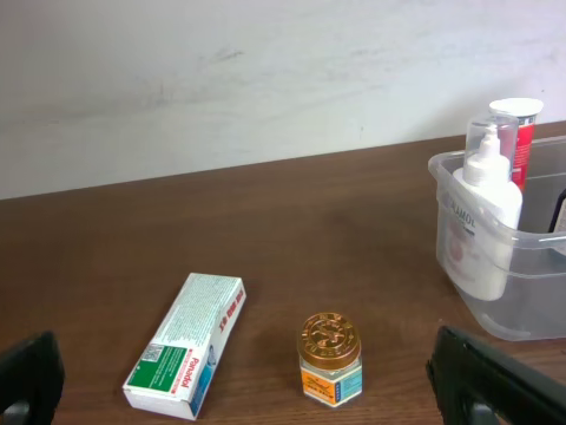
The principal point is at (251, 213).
Q1. Provide the 3D position vector of the round gold embossed lid in the camera's frame, axes x right, y down, z forward, in centimetres.
A1. 4.9, 7.8, 24.1

